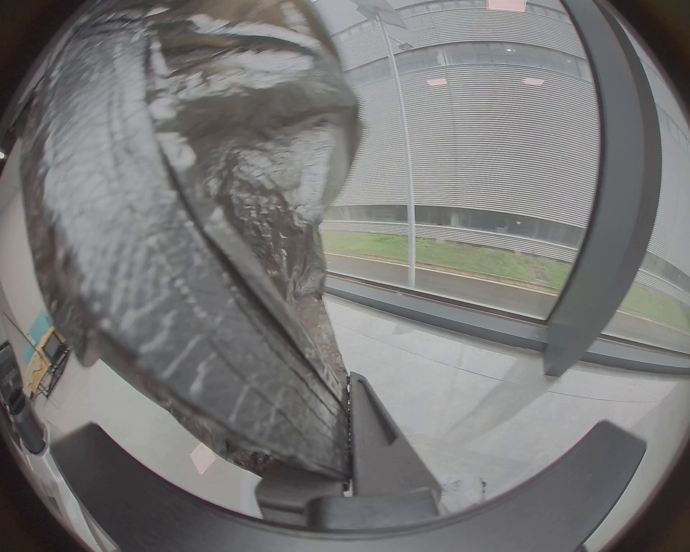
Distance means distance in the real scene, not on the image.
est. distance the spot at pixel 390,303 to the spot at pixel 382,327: 3.7 in.
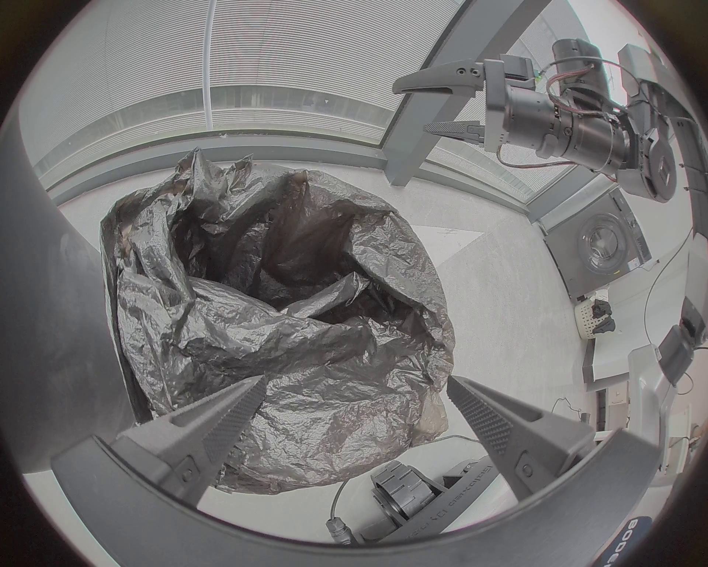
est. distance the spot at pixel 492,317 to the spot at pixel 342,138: 30.6 in.
